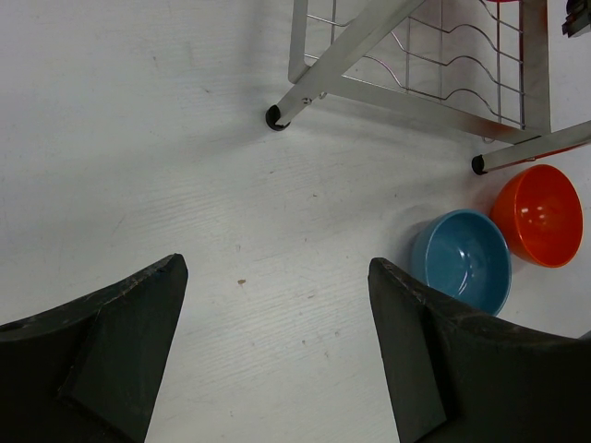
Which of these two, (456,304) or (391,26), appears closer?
(456,304)

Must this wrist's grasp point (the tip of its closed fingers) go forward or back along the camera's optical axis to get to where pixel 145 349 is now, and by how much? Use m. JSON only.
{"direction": "back", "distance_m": 0.039}

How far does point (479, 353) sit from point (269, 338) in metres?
0.266

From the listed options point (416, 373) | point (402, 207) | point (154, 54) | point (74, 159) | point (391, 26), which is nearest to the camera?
point (416, 373)

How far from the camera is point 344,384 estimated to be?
0.335 meters

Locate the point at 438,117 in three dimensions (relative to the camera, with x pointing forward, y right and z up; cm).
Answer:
(32.5, 13.5, 9.7)

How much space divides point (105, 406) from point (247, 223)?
0.757 ft

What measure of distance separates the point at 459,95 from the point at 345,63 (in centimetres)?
26.8

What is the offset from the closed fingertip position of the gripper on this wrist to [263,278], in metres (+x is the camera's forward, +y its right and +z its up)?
(0.166, -0.016, -0.029)

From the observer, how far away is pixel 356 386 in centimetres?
34.0

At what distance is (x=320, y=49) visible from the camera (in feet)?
1.175

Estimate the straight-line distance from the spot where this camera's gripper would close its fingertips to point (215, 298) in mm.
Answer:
164

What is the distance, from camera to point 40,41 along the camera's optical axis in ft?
0.872

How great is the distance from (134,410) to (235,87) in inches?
11.00

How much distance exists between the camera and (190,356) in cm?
28.6

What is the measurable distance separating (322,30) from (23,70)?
26.1cm

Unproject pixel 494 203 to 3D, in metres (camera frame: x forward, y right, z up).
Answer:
(0.404, 0.231, 0.024)

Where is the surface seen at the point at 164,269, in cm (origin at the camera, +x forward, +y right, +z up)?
(12.8, -4.4, -1.6)

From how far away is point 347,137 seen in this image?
1.189ft

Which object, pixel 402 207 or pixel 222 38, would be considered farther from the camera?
pixel 402 207

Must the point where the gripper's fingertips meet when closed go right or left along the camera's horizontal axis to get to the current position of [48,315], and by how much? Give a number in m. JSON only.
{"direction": "left", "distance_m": 0.053}

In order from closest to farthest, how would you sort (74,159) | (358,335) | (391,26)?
1. (391,26)
2. (74,159)
3. (358,335)

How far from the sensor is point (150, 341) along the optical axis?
0.115m

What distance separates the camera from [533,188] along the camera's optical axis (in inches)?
16.34

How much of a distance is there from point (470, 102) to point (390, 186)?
167 millimetres

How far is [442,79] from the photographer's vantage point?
0.421 m
